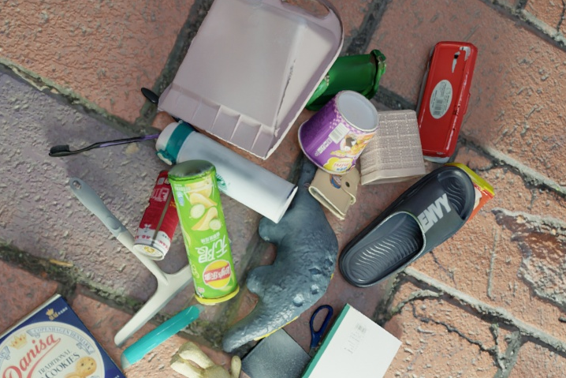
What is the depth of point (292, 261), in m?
1.133
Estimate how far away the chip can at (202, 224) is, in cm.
110.4
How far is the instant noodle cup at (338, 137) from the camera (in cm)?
116.0
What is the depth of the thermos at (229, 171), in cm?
112.6
